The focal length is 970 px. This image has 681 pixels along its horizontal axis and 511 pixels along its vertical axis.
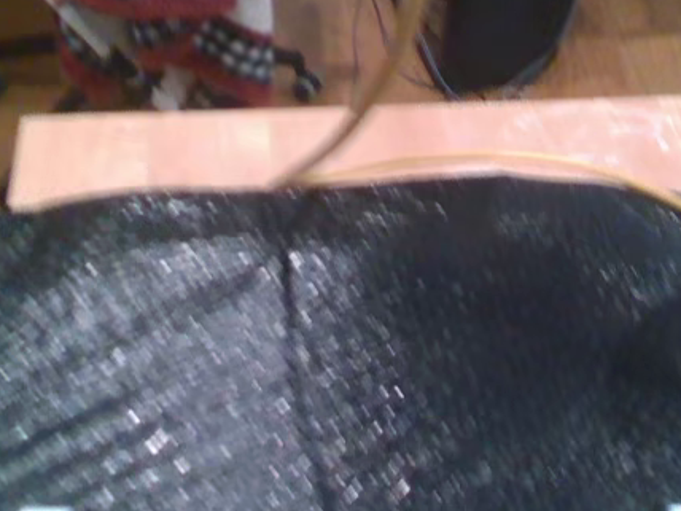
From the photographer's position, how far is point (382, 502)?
0.426 metres

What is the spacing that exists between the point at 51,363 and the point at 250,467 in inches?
4.29

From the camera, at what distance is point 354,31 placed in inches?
77.67

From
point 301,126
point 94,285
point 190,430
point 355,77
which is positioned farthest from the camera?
point 355,77

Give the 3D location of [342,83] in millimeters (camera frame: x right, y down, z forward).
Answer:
(5, -330, 1875)

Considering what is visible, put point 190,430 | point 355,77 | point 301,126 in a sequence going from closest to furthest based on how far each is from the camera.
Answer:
point 190,430 < point 301,126 < point 355,77

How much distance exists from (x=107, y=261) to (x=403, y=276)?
0.152 meters

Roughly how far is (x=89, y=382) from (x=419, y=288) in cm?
16.8

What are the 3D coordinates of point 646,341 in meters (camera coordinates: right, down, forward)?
(0.156, 0.044, 0.488)

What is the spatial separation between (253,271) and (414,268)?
0.276 feet

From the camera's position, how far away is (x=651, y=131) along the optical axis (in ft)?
2.332

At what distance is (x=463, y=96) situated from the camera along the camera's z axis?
1848mm

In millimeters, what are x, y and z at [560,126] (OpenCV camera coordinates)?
(163, -95, 711)

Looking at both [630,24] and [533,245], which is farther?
[630,24]

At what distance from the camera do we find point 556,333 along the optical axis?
488 mm

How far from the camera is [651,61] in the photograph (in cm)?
193.5

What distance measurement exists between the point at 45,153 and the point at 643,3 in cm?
169.1

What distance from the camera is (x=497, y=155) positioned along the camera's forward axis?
0.683 m

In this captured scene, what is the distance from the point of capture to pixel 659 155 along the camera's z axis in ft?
2.277

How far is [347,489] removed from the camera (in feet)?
1.408

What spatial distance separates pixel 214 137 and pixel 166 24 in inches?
18.29

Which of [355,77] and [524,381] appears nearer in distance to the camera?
[524,381]

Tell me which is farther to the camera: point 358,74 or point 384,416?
point 358,74
